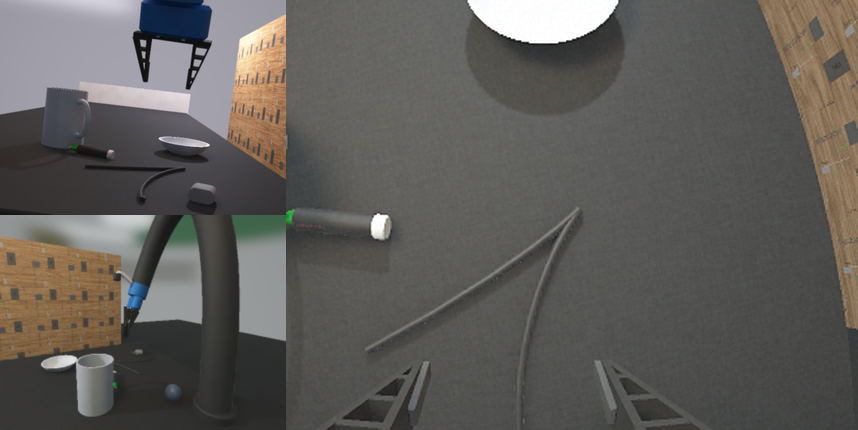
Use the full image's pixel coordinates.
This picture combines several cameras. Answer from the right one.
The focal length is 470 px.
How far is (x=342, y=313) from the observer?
0.281 m

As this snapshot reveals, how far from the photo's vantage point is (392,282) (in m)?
0.286

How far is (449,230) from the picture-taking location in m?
0.292

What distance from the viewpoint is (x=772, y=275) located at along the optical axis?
304 mm

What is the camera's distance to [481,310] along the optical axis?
288mm

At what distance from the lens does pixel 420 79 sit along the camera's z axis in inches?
11.88

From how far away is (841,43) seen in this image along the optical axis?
58.4cm

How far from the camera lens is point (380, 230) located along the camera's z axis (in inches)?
10.79

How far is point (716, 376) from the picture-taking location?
0.294 metres
